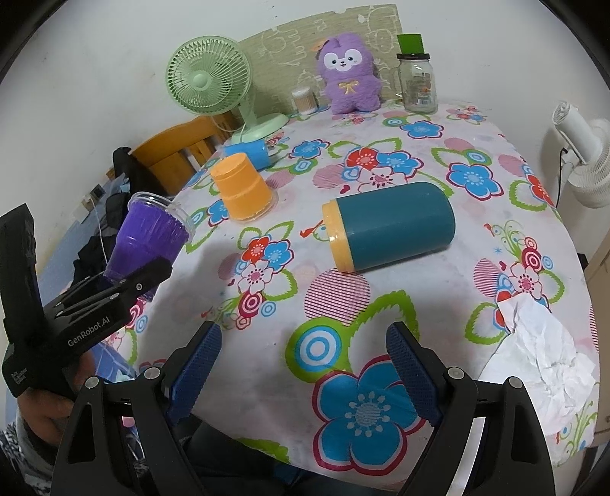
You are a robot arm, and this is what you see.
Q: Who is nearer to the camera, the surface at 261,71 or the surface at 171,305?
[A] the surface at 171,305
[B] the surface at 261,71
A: A
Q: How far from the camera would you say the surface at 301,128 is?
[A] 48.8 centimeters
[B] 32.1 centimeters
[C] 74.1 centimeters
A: A
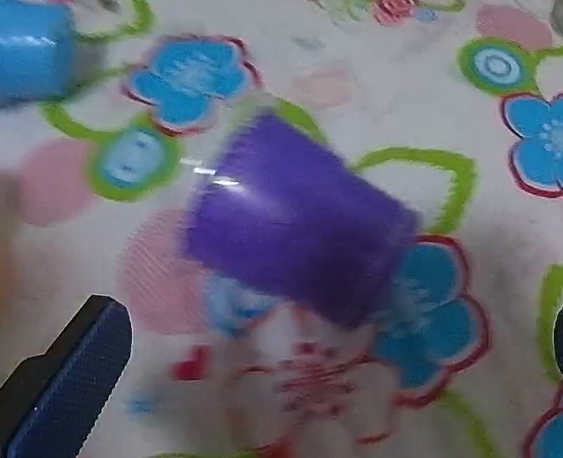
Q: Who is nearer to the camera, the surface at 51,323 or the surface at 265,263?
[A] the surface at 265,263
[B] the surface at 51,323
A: A
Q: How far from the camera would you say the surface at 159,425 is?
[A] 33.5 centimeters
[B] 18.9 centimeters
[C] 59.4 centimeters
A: B
